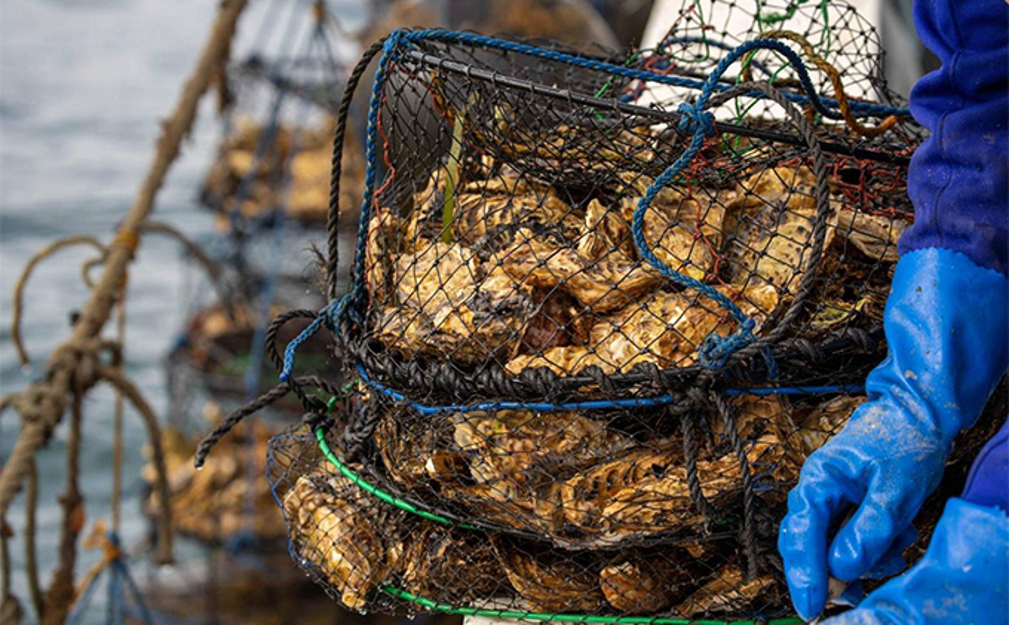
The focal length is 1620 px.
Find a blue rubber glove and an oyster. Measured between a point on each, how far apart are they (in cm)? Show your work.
Blue rubber glove: at (896, 422), depth ≈ 109.3 cm
Oyster: at (672, 327), depth ≈ 116.8 cm
Offset across the image ≈ 15.6 cm
Depth offset = 116.8 − 109.3 = 7.5 cm
Straight-line distance = √(offset across the image² + depth offset²) = √(15.6² + 7.5²) = 17.3 cm
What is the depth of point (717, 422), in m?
1.160
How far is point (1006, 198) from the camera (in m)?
1.106
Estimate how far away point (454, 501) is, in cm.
123.0
